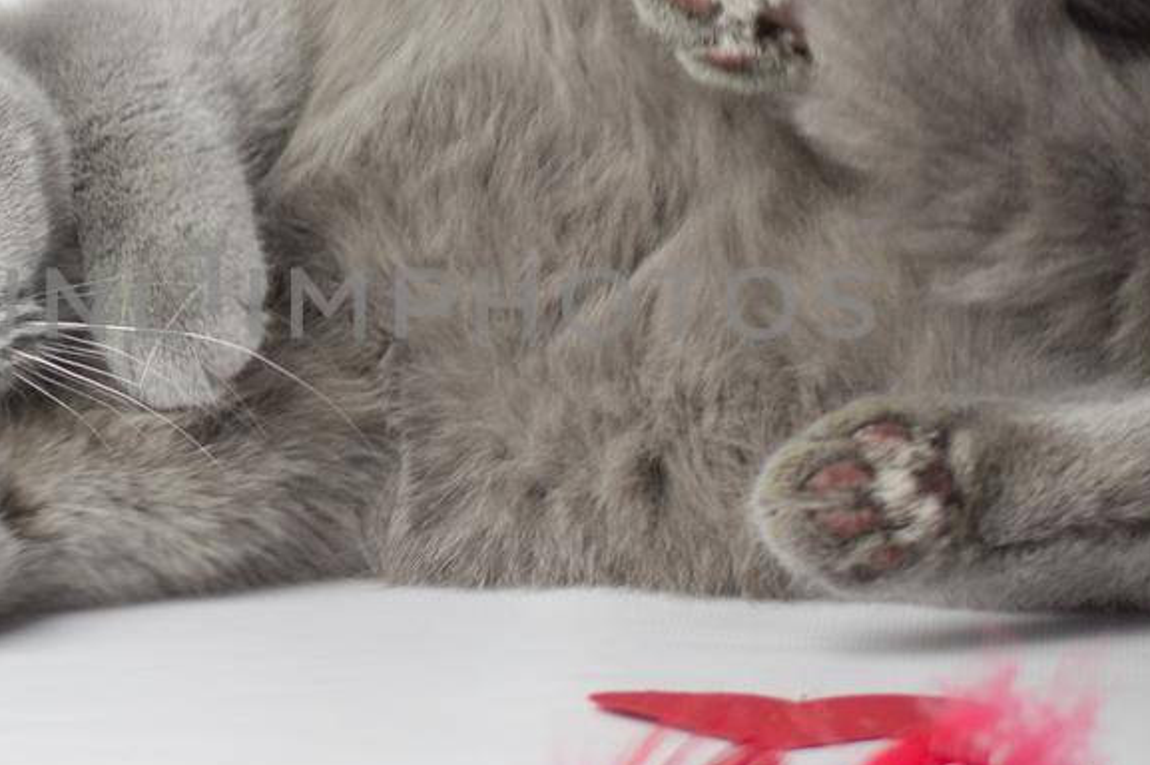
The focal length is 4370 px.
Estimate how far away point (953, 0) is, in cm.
91.6
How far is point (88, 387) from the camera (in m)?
0.986
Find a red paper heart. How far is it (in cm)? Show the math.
Position in the image: (776, 718)
Opposite edges: (588, 698), (927, 720)
Apparent size = sqrt((927 - 588)^2 + (720 - 698)^2) = 340 px
Real size ≈ 6.7 cm
Distance = focal length * real size / apparent size = 4370 * 6.7 / 340 = 86.1 cm
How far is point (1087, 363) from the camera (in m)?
0.939
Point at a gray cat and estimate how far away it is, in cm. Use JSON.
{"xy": [529, 240], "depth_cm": 99.2}
